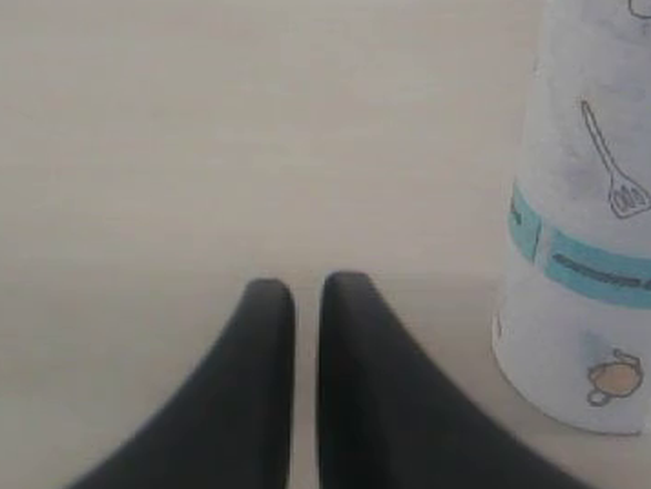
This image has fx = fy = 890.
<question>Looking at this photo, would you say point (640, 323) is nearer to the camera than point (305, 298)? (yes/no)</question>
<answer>no</answer>
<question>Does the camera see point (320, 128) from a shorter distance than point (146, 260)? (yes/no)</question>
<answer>no</answer>
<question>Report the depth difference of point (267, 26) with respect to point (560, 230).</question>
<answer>29.5 cm</answer>
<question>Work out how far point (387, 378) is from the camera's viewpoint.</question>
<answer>8.9 cm</answer>
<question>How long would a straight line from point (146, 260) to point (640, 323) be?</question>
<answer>21.0 cm</answer>
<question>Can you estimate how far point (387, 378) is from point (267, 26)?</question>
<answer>53.2 cm</answer>
